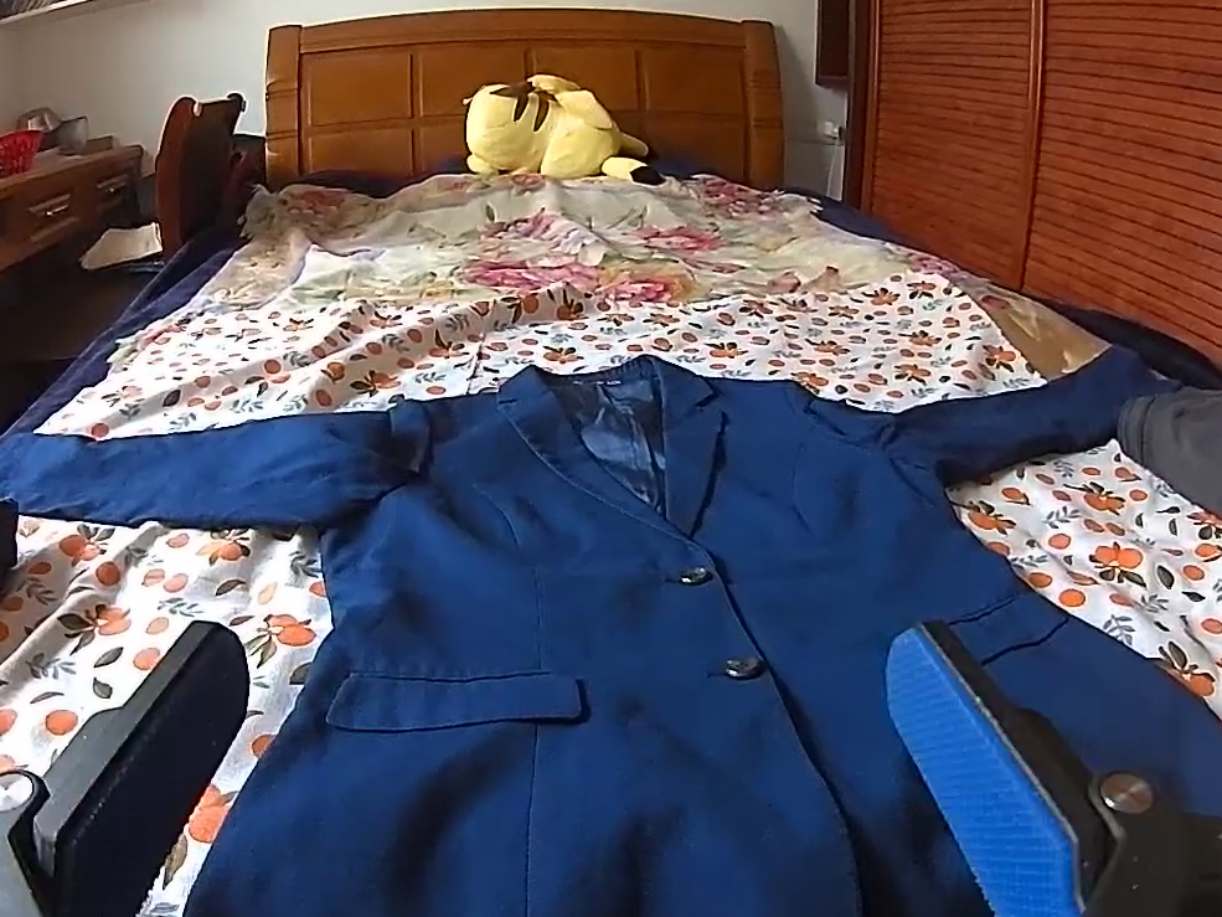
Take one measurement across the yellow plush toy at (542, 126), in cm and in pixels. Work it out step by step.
True size ~ 34.9 cm
Edges: (466, 125), (618, 128)
Size in the image = sqrt((618 - 466)**2 + (128 - 125)**2) = 152 px
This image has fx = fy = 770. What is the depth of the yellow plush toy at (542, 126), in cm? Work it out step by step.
Distance from the camera = focal length * true size / size in the image = 770 * 34.9 / 152 = 176.8 cm
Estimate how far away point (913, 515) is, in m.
0.494
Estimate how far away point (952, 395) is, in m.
0.703
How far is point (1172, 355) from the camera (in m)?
0.682
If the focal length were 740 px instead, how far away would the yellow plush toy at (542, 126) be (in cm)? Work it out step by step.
Distance from the camera = focal length * true size / size in the image = 740 * 34.9 / 152 = 169.9 cm
